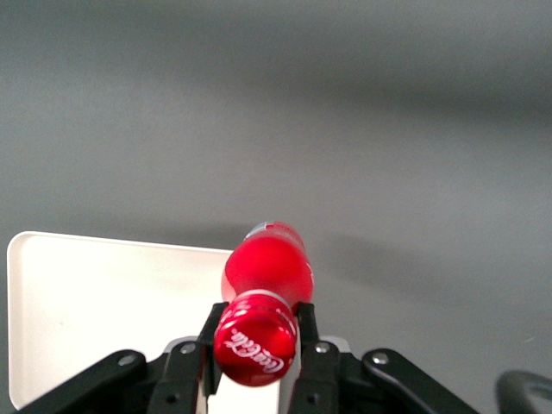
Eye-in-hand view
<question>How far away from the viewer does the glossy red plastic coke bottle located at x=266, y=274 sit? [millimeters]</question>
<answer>Estimated at 154 mm.</answer>
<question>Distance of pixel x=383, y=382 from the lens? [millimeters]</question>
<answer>Depth: 92 mm.</answer>
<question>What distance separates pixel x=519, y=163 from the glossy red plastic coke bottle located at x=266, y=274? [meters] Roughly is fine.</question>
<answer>~0.37 m</answer>
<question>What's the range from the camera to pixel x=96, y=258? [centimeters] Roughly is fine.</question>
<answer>Pixel x=96, y=258 sits about 45 cm away.</answer>
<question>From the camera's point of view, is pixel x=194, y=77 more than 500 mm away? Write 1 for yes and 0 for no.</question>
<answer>0</answer>
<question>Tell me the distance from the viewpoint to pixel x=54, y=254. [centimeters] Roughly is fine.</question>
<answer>I'd say 45 cm.</answer>
